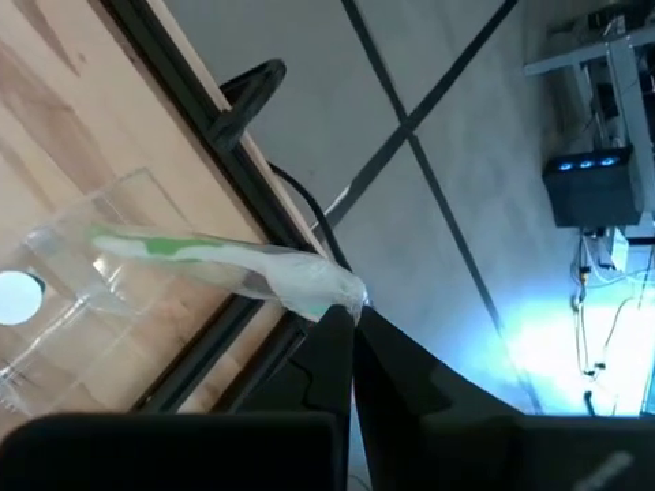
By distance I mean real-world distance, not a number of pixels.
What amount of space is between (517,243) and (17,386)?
9.305ft

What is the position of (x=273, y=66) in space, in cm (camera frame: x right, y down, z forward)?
(-4.4, -14.4, 35.6)

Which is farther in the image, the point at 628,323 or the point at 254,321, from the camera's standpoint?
the point at 628,323

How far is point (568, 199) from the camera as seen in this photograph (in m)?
3.012

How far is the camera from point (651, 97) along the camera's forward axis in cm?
263.8

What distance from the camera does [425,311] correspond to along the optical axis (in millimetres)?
2046

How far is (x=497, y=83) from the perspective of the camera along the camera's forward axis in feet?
8.542

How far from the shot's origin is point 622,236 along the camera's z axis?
12.240 feet

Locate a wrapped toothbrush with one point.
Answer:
(219, 263)

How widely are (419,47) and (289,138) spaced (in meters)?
0.957

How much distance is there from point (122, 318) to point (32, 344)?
0.183 feet

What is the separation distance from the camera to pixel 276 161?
1.456 m

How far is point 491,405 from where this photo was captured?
0.062 metres

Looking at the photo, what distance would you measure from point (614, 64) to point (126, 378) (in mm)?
3064

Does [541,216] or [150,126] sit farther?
[541,216]

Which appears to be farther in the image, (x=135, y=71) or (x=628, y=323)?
(x=628, y=323)

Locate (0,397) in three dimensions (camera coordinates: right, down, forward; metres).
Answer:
(-0.193, 0.090, 0.251)

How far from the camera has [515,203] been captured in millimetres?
2732
